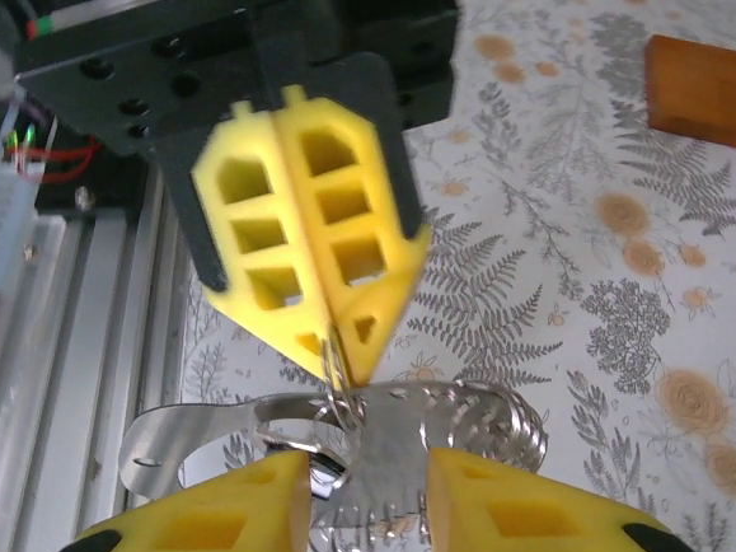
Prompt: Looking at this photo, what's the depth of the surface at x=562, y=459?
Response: 0.280m

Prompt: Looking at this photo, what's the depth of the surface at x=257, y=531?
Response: 0.063m

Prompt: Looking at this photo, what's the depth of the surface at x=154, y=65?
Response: 0.108m

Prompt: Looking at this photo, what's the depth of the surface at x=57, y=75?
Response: 0.105m

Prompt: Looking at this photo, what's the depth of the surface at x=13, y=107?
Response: 0.402m

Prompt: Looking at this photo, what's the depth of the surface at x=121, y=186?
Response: 0.350m

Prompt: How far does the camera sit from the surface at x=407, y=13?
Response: 0.122m

